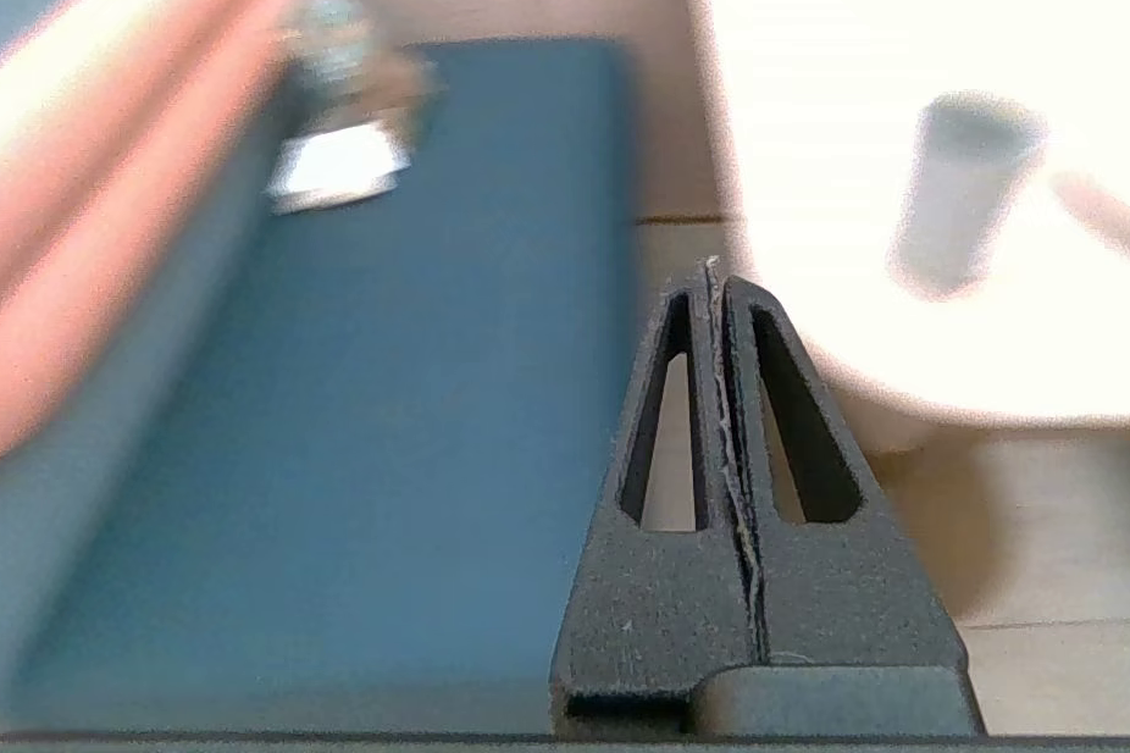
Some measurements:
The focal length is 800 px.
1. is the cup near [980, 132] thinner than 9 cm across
yes
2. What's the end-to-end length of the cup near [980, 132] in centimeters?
12.8 cm
